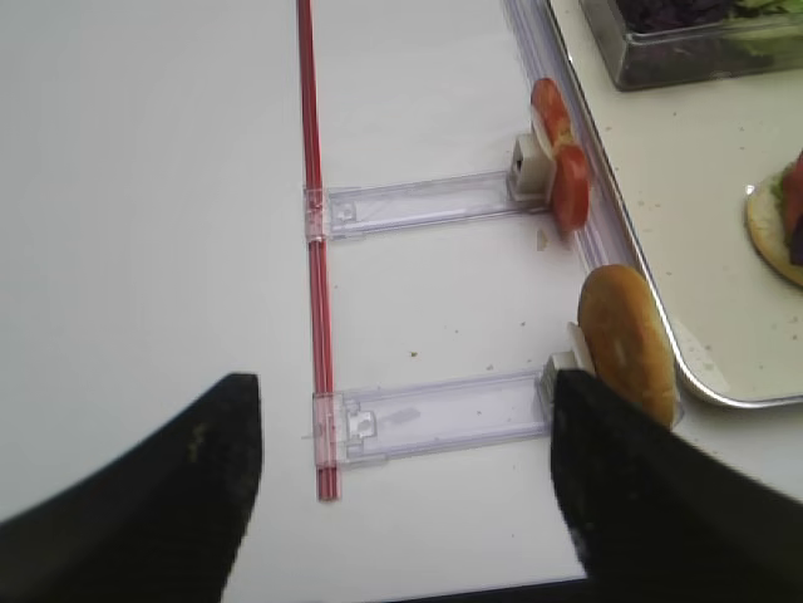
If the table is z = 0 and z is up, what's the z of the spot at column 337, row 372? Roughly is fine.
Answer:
Approx. 0.00 meters.
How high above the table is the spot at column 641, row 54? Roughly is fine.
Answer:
Approx. 0.03 meters.
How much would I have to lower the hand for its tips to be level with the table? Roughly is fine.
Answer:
Approx. 0.20 meters.
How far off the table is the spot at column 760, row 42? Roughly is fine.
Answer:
Approx. 0.03 meters.
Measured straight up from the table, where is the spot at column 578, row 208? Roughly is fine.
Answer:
Approx. 0.04 meters.
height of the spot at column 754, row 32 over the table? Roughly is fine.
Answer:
Approx. 0.03 meters.
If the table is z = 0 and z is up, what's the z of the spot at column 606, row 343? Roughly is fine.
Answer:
Approx. 0.06 meters.
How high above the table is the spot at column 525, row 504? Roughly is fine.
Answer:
Approx. 0.00 meters.
